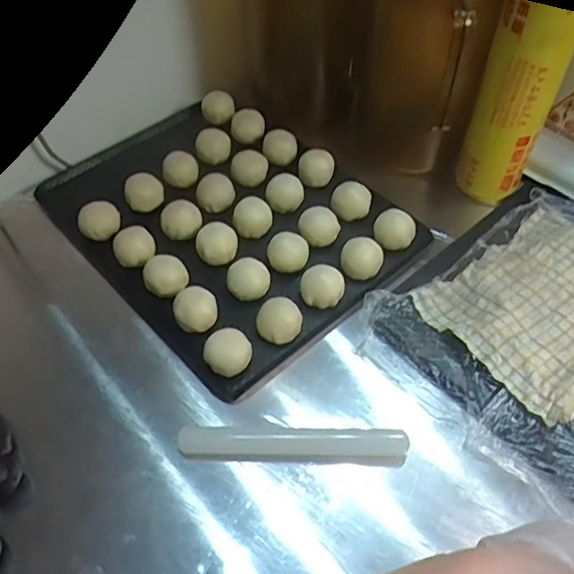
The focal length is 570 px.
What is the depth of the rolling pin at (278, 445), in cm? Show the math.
Edges: (177, 440), (409, 448)
Physical span ≈ 22.9 cm
Span in the image = √((409 − 177)² + (448 − 440)²) = 232 px
Distance from the camera = focal length × physical span ÷ span in the image = 570 × 22.9 ÷ 232 = 56.3 cm
